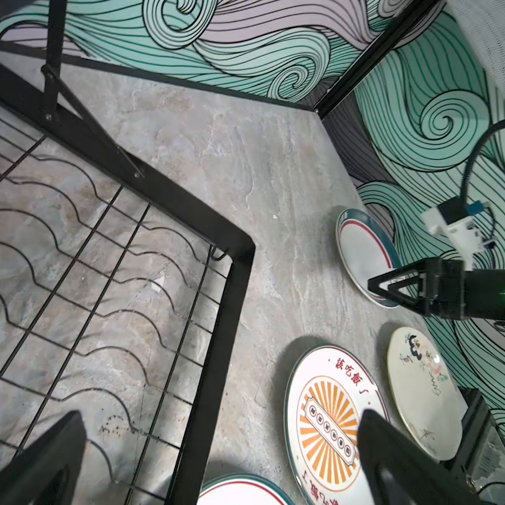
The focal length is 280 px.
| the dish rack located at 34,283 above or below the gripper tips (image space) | above |
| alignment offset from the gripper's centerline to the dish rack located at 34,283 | left by 16.5cm and down by 4.4cm |
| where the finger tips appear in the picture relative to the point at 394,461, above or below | above |
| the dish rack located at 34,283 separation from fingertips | 22.8cm |
